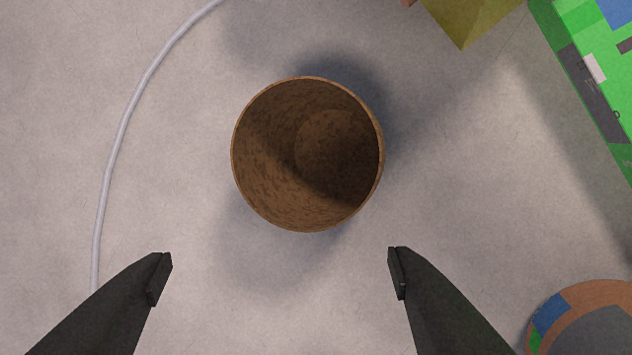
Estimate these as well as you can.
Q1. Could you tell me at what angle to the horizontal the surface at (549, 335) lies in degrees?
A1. 90 deg

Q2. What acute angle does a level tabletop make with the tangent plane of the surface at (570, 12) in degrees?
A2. 0 deg

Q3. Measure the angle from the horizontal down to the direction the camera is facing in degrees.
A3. 76 deg

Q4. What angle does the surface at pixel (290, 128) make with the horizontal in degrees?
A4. 74 deg

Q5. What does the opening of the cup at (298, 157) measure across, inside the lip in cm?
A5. 6.0 cm

